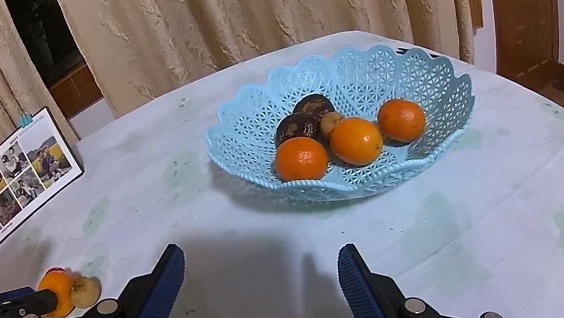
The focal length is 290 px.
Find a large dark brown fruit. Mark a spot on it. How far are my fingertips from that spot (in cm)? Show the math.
Where the fingertips would meet: pixel (260, 256), depth ≈ 12.9 cm
Large dark brown fruit: pixel (299, 124), depth ≈ 24.1 cm
Ahead = object depth - fingertip depth = 24.1 - 12.9 = 11.2 cm
Right of the fingertips ≈ 3.4 cm
Down from the fingertips ≈ -8.1 cm
Straight-line distance = √(ahead² + right² + down²) = √(11.2² + 3.4² + (-8.1)²) = 14.2 cm
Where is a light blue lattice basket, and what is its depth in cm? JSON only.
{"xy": [359, 79], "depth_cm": 28.2}
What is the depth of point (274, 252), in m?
0.186
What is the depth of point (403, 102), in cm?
20.1
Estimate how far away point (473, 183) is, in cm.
16.1
